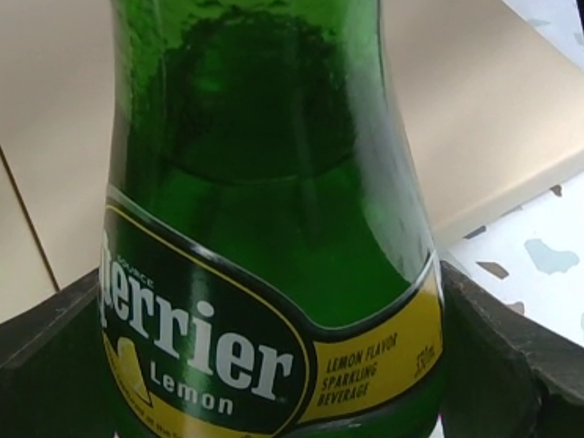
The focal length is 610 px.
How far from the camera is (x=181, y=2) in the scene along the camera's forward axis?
6.3cm

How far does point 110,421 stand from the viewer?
0.422ft

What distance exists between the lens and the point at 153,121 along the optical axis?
0.246 ft

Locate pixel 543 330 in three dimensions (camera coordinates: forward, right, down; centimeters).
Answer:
(9.9, 4.1, 1.8)

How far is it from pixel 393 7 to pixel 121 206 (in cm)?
22.4

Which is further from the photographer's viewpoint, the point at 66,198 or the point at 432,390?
the point at 66,198

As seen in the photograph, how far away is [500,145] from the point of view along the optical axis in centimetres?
23.9

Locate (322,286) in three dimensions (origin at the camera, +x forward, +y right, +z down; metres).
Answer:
(0.086, 0.004, 0.009)

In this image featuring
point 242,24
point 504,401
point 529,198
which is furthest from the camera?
point 529,198

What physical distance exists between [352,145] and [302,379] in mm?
35

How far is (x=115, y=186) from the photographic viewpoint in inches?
3.44

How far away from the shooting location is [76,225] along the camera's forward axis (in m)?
0.209

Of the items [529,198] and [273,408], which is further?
[529,198]

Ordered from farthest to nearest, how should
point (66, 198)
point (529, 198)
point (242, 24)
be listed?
point (529, 198), point (66, 198), point (242, 24)

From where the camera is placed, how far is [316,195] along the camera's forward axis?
80 millimetres

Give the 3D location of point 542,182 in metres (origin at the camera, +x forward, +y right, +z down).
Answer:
(0.245, 0.102, -0.015)

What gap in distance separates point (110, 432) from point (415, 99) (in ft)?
0.571

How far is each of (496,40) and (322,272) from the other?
0.729 ft

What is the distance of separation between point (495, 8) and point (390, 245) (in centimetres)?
23.1

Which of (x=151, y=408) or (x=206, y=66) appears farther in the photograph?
(x=151, y=408)

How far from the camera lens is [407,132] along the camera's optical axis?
0.239 metres

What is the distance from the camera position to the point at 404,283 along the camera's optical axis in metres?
0.094
